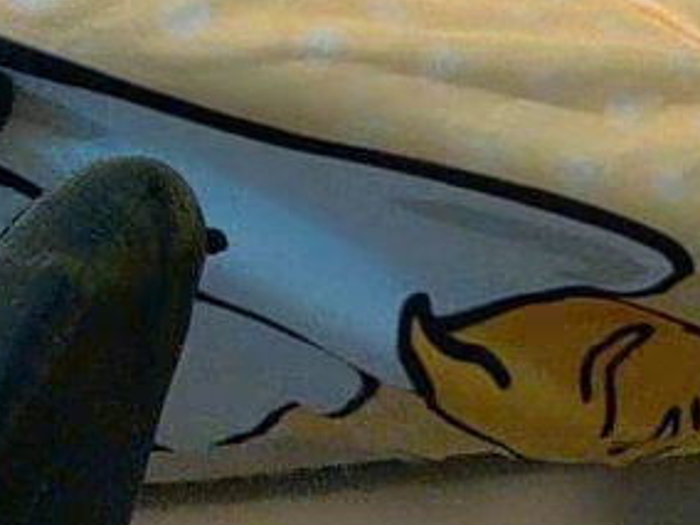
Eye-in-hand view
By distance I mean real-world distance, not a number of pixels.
how far between the spot at pixel 422,203 and the spot at pixel 674,287
No need to be exact.
4 inches
what's the real distance the spot at pixel 38,104 to the spot at pixel 321,227
No need to be exact.
3 inches
Depth comparison between the spot at pixel 102,166 and the spot at pixel 501,183: which is farther?
the spot at pixel 501,183
Range to the spot at pixel 464,114? No need to be exact.
10 inches
What's the depth to the spot at pixel 321,227? No need to be exact.
10 inches
Is the spot at pixel 422,203 nearer the camera than the spot at pixel 674,287, or is it the reverse?
the spot at pixel 422,203
Estimate the distance that separates the spot at pixel 102,166 and the spot at pixel 501,183. No need to be exact.
7 inches
